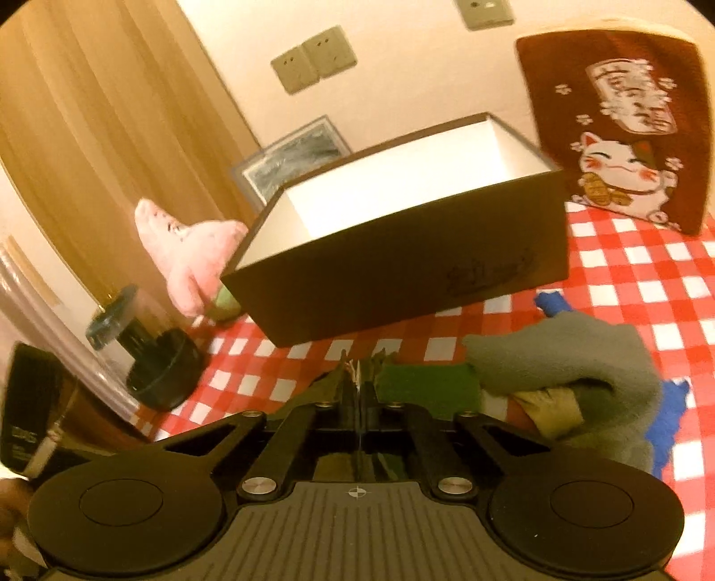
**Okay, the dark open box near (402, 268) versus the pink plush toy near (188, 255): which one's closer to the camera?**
The dark open box, I think.

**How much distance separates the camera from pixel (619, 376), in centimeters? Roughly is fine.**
About 15 cm from the camera.

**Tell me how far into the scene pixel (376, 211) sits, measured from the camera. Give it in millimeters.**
It's 522 mm away.

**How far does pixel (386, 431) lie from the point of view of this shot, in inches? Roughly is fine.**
Somewhere near 4 in.

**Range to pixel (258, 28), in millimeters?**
It's 480 mm away.

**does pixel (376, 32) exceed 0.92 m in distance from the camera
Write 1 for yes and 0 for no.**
0

